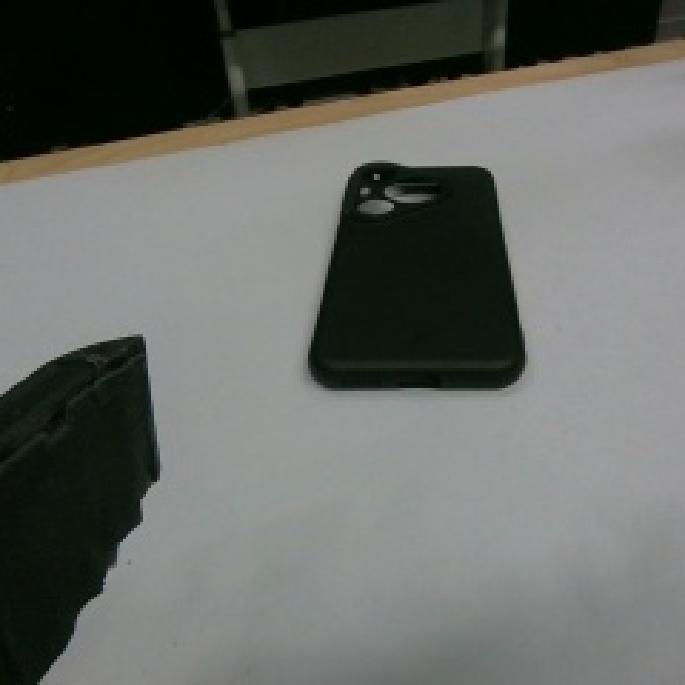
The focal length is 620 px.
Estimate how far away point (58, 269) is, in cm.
29.3
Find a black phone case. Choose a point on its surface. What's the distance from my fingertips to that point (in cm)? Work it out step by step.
Where the fingertips would meet: pixel (446, 384), depth ≈ 11.4 cm
Black phone case: pixel (418, 278), depth ≈ 25.6 cm
Forward = object depth - fingertip depth = 25.6 - 11.4 = 14.2 cm
Right of the fingertips ≈ 0.0 cm
Down from the fingertips ≈ -3.4 cm
Total distance = √(forward² + right² + down²) = √(14.2² + 0.0² + (-3.4)²) = 14.6 cm
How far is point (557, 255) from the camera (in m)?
0.282
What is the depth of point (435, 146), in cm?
38.0
